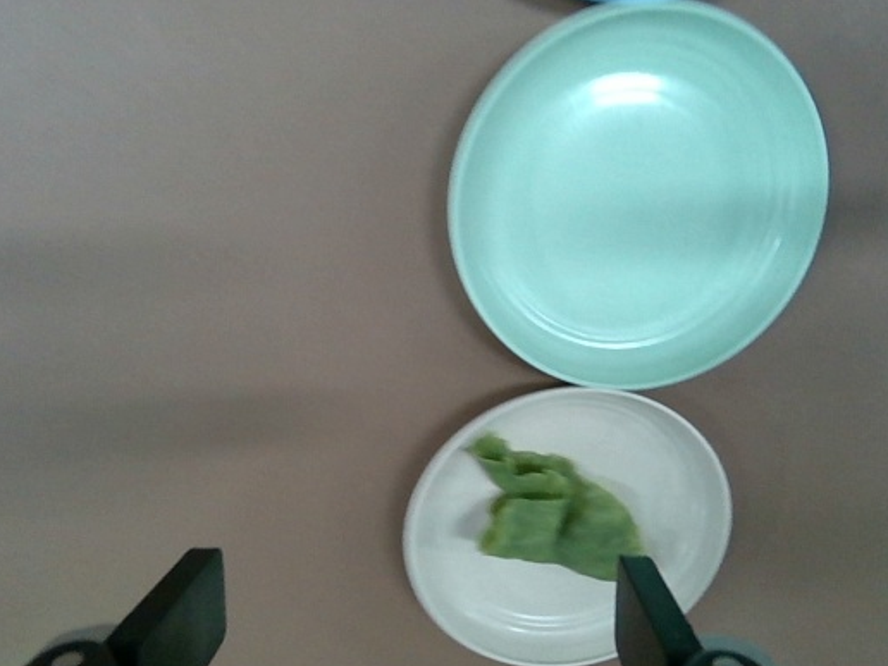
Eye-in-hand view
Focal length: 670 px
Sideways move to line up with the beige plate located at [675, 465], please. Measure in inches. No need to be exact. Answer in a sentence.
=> I need to move sideways to line up with the beige plate located at [675, 465], and the move is 5 inches to the right.
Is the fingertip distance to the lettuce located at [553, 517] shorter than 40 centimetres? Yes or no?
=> Yes.
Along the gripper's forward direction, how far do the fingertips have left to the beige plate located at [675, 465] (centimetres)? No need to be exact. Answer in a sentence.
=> Counting only the direction the gripper points, the beige plate located at [675, 465] is ahead of the jaw tips by 24 centimetres.
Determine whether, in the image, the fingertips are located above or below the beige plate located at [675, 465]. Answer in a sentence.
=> The fingertips appear below the beige plate located at [675, 465] in the image.
